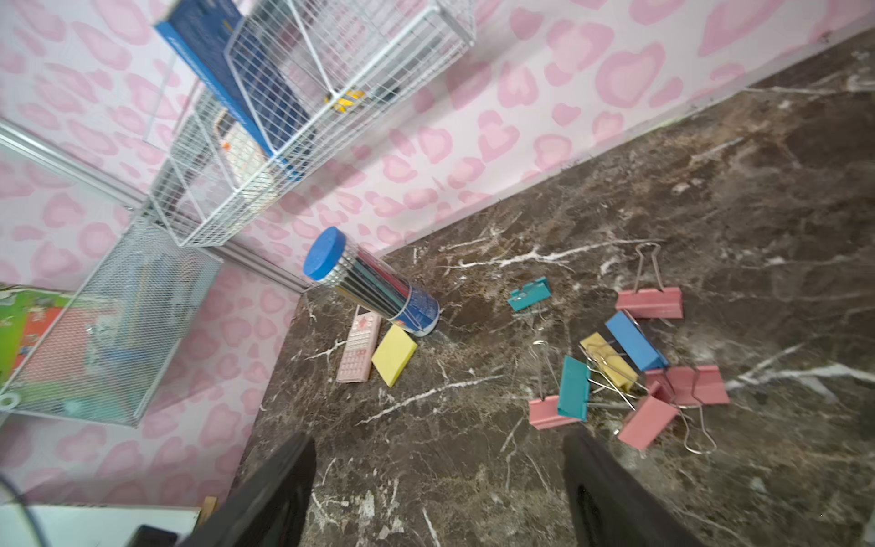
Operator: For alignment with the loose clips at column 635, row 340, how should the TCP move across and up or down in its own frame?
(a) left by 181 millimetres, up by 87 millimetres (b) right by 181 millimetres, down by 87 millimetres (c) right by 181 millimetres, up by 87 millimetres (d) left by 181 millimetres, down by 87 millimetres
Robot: b
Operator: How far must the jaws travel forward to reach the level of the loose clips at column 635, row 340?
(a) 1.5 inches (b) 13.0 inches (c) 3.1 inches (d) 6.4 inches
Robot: d
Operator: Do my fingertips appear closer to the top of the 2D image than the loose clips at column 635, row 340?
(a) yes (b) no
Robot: b
